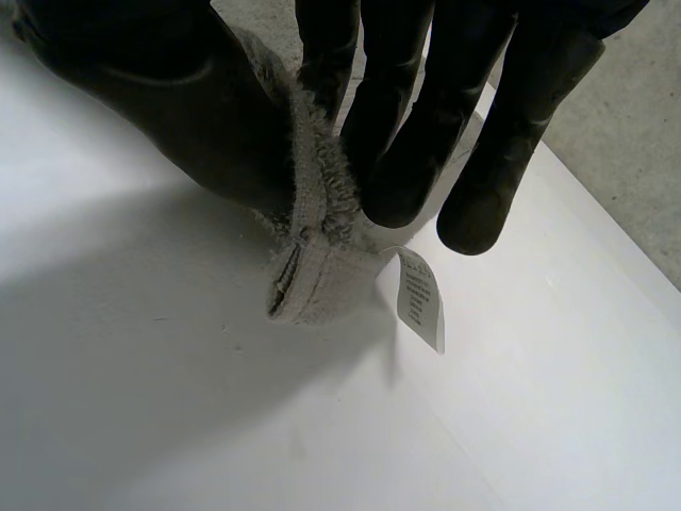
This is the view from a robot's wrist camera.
Taking the point at <214, 411> as the reference, the point at <634, 264> is farther away by 14.6in.
The point at <465, 296> is at a depth of 8.8in.
Measured from the camera, the point at <256, 279> is 5.9in away.
From the viewpoint of this photo, the point at <657, 142> is 20.5in away.
